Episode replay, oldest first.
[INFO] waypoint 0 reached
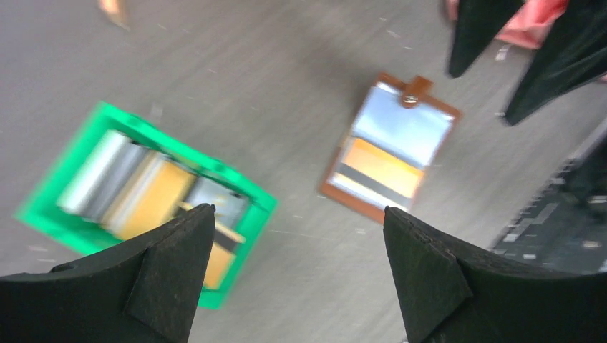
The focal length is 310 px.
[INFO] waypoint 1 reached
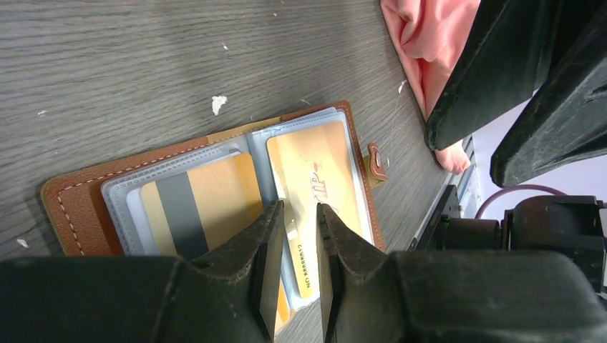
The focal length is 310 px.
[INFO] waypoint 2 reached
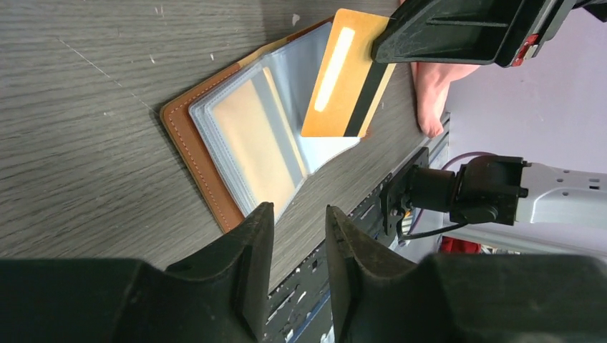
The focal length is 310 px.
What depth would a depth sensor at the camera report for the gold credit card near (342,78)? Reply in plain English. Somewhere near 0.191 meters.
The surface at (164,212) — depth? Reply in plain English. Approximately 0.156 meters.
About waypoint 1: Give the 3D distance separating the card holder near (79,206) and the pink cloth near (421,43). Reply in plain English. Estimated: 0.287 meters.
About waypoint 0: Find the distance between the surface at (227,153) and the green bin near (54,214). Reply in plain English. The distance is about 0.168 meters.
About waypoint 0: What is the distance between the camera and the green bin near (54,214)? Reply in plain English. Somewhere near 0.268 meters.
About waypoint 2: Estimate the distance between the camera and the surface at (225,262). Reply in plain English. Somewhere near 0.078 meters.
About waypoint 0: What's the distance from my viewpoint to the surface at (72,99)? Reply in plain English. That's 0.354 meters.
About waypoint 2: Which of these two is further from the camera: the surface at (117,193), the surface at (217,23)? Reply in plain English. The surface at (217,23) is deeper.
